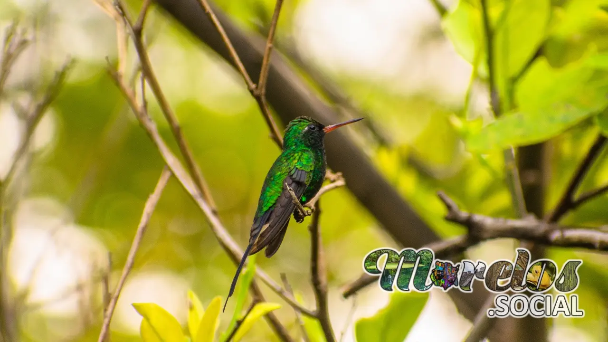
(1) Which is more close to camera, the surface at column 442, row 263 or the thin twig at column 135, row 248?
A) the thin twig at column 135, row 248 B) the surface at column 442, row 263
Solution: A)
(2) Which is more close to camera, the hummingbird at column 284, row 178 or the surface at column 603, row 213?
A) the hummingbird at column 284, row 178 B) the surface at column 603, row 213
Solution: A)
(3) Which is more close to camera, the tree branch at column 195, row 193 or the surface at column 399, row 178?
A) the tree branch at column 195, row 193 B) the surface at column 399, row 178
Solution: A)
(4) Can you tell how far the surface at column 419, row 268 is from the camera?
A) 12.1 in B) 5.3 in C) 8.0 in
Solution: A)
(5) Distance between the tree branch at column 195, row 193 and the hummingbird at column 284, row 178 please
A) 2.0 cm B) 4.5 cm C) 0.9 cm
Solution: B)
